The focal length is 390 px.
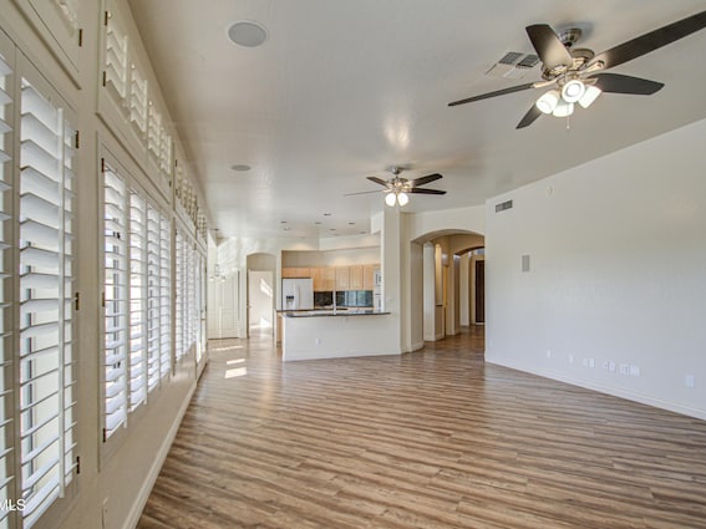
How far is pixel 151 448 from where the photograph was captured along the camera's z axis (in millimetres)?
2830

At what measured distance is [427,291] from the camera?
10747mm

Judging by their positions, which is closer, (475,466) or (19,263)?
(19,263)

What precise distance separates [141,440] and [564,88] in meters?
3.65

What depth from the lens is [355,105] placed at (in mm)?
3617

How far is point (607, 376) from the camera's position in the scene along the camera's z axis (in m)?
5.39

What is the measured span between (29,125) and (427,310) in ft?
33.2

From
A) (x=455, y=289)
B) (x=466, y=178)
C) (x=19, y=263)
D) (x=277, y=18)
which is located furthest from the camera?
(x=455, y=289)

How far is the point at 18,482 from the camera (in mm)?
1024

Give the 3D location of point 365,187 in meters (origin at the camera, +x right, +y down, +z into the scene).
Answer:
(0.20, -1.28, 6.53)

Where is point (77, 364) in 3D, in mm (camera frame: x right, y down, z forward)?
(-1046, 378, 1450)

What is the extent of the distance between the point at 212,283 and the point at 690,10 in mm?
11153

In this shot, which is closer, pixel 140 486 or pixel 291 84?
pixel 140 486

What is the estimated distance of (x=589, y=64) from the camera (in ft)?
8.54

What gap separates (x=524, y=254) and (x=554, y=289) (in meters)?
0.83

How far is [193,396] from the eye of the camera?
17.4ft

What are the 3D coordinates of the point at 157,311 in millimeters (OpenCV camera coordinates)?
(-1455, 351, 2863)

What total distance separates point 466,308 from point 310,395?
9471 millimetres

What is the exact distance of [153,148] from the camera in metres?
2.85

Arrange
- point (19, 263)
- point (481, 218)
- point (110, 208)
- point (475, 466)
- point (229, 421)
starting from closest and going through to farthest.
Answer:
point (19, 263) → point (110, 208) → point (475, 466) → point (229, 421) → point (481, 218)

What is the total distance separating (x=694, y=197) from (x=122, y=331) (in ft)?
18.4

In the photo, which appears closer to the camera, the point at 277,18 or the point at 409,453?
the point at 277,18

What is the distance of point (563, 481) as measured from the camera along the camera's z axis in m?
2.99
